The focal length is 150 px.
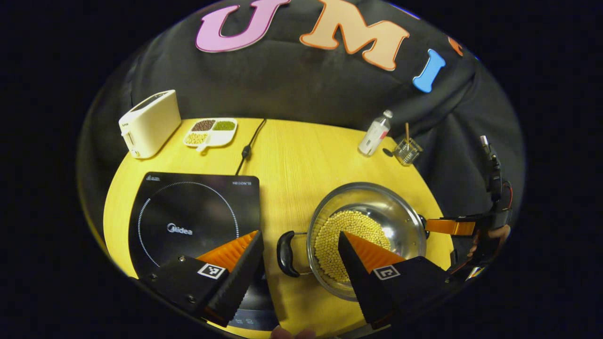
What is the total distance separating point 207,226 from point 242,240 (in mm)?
103

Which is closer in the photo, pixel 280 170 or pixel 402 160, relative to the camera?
pixel 280 170

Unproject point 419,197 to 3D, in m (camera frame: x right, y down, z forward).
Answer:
(0.405, 0.097, 0.398)

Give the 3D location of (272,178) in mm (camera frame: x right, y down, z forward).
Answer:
(-65, 16, 328)

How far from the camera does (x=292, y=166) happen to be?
1.198ft

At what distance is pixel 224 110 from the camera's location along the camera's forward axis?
0.437 metres

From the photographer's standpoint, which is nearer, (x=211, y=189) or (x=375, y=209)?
(x=211, y=189)

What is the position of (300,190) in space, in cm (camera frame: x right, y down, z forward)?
(-0.2, 4.5, 32.2)

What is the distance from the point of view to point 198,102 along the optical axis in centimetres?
37.9

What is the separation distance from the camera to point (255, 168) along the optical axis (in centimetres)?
33.7

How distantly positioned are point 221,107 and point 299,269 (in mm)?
560

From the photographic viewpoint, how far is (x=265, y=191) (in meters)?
0.301

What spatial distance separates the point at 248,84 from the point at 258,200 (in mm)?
396

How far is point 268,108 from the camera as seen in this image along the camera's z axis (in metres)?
0.462

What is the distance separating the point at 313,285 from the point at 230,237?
164 millimetres

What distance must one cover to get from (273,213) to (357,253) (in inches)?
7.80

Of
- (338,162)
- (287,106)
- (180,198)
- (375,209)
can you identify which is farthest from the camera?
(287,106)

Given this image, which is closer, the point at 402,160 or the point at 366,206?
the point at 366,206

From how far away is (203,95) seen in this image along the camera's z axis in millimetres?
364

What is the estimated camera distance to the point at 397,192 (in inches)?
15.21

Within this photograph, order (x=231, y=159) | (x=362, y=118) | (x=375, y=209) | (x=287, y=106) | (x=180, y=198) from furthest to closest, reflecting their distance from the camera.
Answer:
(x=362, y=118), (x=287, y=106), (x=231, y=159), (x=375, y=209), (x=180, y=198)

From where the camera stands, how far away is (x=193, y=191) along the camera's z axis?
0.686 ft

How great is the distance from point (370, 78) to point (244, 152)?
1.581ft
